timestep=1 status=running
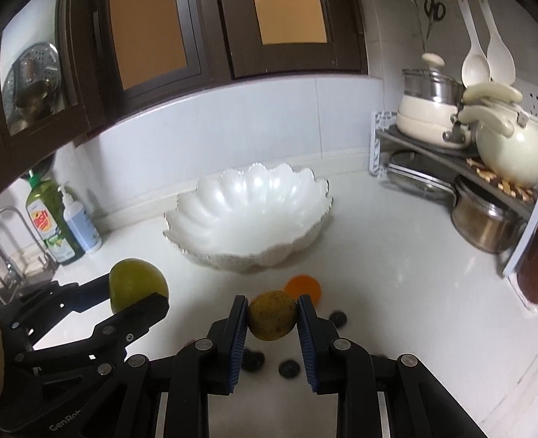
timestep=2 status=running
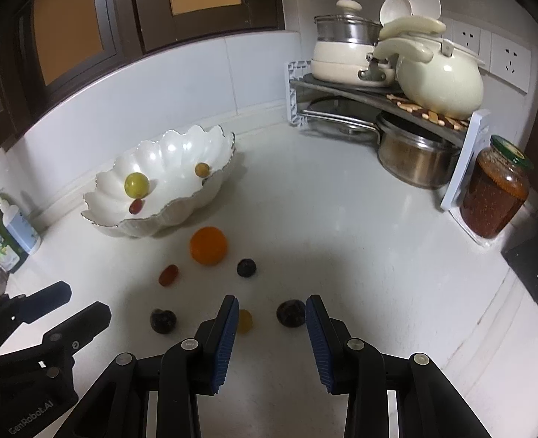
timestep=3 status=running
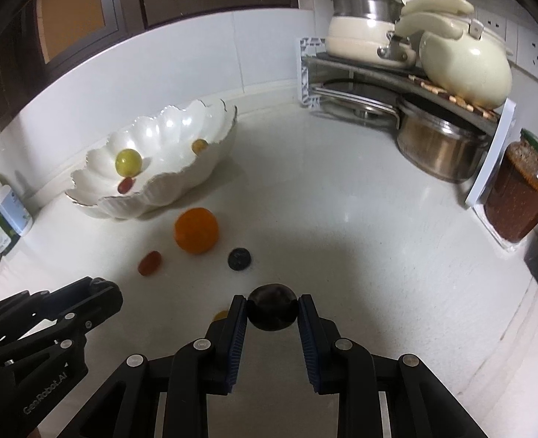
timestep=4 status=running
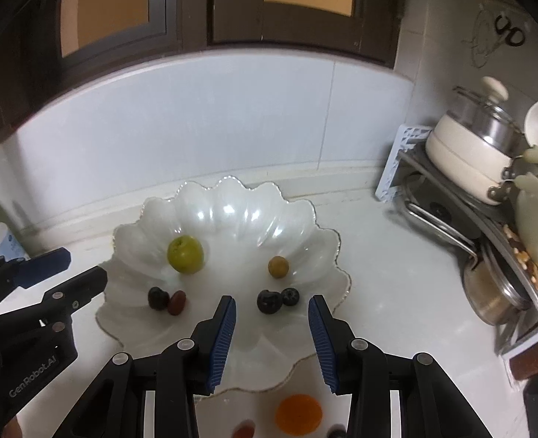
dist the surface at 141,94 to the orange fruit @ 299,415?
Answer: 40.2 centimetres
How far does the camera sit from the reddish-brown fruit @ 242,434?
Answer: 14.2 centimetres
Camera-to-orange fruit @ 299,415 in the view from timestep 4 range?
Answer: 14.6 centimetres
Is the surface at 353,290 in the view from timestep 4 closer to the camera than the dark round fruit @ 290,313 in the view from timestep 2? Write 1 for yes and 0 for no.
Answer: 0
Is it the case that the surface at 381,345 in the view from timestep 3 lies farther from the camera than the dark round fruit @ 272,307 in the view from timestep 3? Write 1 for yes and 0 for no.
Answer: 1
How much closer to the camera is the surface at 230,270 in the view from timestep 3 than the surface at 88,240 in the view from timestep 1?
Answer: 22.0 centimetres
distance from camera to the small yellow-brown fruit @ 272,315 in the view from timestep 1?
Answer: 10.3 centimetres
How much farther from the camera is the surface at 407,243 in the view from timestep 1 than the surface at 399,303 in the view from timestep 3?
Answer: 16.2 centimetres
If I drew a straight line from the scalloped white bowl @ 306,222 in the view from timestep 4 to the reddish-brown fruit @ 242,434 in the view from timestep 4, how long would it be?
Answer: 25.8 centimetres
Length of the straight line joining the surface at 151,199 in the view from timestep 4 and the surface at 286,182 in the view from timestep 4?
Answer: 22.2 centimetres
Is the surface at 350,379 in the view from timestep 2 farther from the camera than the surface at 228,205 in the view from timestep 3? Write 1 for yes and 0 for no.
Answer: 0
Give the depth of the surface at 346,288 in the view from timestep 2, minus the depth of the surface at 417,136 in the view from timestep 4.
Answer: -9.9 centimetres
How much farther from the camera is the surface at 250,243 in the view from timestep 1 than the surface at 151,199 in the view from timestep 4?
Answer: 8.2 centimetres
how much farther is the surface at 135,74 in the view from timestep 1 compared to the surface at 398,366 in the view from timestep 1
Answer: 40.0 centimetres
